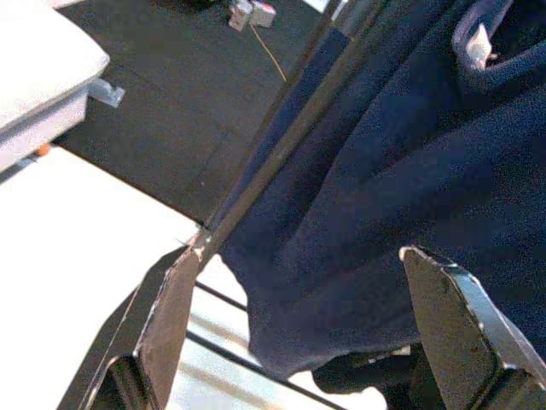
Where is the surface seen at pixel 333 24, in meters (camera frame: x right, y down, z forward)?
(0.037, -0.116, 0.224)

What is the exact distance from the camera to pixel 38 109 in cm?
63.7

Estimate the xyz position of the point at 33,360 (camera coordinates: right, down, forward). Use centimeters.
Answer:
(-44.7, 28.9, 63.7)

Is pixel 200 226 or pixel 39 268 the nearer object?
pixel 39 268

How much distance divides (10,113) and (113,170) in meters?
0.377

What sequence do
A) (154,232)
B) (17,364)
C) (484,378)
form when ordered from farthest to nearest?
(154,232) > (17,364) > (484,378)

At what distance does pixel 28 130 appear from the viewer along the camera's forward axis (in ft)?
2.235

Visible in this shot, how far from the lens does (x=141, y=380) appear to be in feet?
0.228

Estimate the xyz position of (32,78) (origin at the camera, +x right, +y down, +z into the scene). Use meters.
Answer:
(-0.426, -0.220, 0.604)

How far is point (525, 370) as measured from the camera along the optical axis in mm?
64

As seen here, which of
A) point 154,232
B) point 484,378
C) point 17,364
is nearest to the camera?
point 484,378

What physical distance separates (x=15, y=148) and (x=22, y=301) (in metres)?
0.304

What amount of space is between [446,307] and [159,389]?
71mm

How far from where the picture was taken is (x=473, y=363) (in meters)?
0.074

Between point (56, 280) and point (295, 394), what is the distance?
58.6 cm

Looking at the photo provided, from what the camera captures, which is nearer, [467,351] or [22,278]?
[467,351]

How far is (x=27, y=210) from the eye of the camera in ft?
2.599

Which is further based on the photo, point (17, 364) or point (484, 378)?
point (17, 364)

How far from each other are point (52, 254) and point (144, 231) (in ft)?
0.669

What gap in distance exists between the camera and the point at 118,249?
2.719 ft

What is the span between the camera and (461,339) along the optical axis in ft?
0.256

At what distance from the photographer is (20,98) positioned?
22.96 inches
